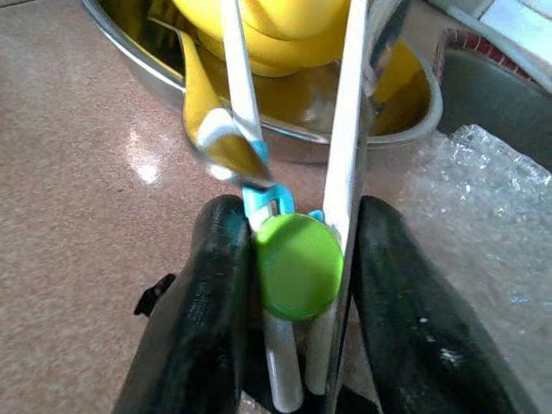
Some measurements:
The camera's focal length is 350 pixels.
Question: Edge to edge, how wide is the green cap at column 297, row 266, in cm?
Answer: around 1.9 cm

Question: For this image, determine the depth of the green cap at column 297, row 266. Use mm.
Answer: around 80 mm

